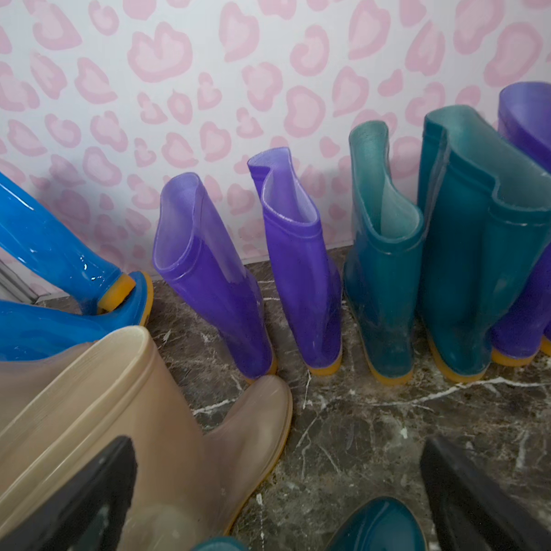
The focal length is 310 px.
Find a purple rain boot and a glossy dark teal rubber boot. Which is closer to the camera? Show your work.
Purple rain boot: at (304, 270), depth ≈ 29.4 cm
Glossy dark teal rubber boot: at (381, 270), depth ≈ 24.2 cm
Depths: 24.2 < 29.4
Answer: glossy dark teal rubber boot
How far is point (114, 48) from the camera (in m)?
0.46
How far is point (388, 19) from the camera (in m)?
0.42
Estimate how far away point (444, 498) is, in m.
0.08
